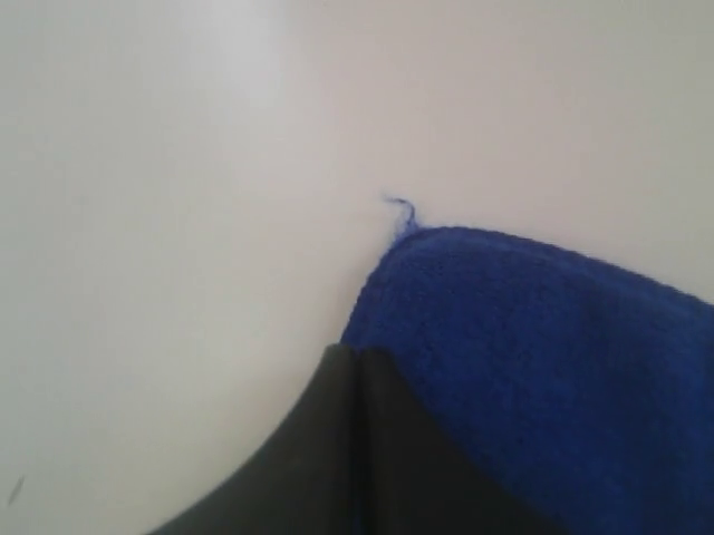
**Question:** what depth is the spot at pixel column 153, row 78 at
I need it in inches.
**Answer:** Around 7.4 inches.

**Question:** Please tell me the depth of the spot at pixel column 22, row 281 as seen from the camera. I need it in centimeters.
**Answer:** Around 15.5 centimeters.

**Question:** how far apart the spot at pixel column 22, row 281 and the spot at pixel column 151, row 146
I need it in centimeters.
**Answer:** Around 5.3 centimeters.

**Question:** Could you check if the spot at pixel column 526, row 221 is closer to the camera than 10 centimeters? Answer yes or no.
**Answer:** No.

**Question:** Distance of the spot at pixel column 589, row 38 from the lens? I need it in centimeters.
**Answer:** Around 17.2 centimeters.

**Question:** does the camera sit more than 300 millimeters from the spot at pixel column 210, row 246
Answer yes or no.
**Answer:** No.

